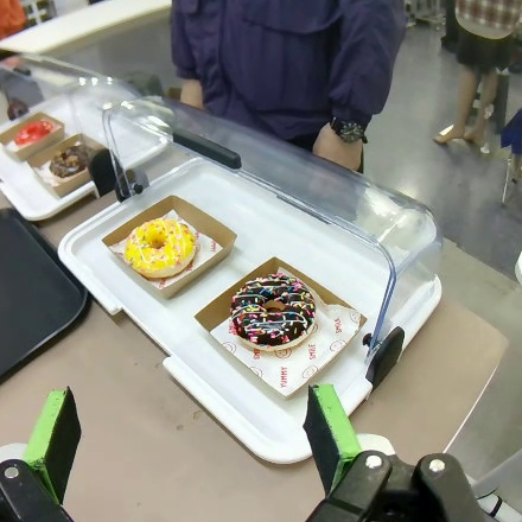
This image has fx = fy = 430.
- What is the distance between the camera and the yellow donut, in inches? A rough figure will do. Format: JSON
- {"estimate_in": 22}
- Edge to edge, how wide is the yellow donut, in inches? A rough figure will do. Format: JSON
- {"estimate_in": 4}
